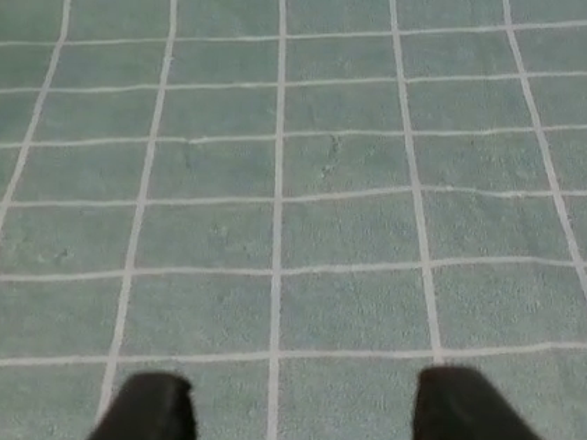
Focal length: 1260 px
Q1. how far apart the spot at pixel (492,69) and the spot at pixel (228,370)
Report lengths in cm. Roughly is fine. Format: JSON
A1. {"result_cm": 19}

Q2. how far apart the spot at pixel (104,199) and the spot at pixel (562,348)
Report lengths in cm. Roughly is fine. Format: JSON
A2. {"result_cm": 17}

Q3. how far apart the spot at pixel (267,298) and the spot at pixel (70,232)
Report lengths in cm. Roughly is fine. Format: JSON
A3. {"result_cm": 8}

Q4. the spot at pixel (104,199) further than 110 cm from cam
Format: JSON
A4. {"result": false}

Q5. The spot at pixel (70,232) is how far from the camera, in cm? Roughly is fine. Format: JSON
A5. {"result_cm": 43}

